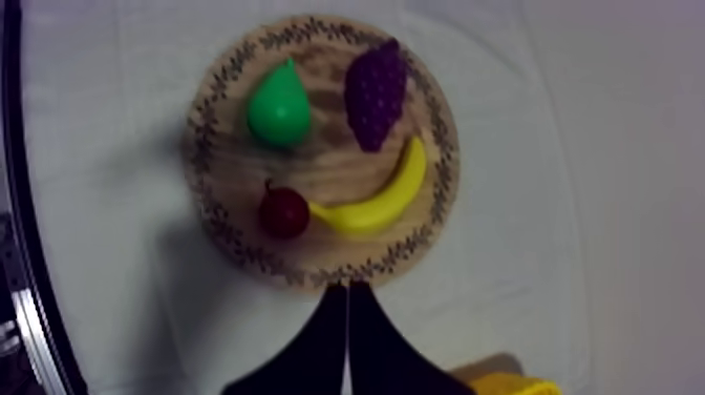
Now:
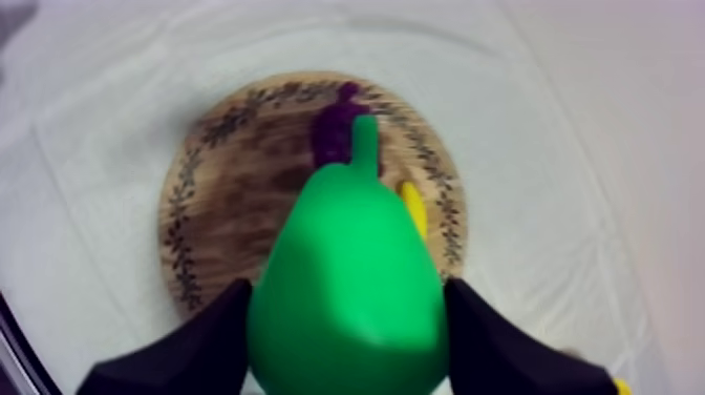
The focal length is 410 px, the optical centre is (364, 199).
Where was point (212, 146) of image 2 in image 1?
[266, 48]
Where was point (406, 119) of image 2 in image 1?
[429, 88]
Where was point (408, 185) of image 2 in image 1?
[416, 142]
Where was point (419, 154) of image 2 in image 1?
[432, 120]
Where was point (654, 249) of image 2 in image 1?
[612, 287]
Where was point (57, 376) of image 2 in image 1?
[37, 199]
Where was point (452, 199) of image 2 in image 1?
[449, 167]
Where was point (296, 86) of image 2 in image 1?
[349, 29]
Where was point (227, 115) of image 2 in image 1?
[287, 28]
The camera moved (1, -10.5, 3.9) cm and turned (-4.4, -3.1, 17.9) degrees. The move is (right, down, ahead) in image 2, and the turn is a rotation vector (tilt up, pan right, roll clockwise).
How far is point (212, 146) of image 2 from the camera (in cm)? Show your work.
Match in image 1: (266, 48)
Lens distortion: too large to triangulate
Estimated depth ≈ 35.9 cm
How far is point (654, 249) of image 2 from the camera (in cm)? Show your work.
Match in image 1: (612, 287)
Lens distortion: too large to triangulate
Estimated depth ≈ 47.5 cm
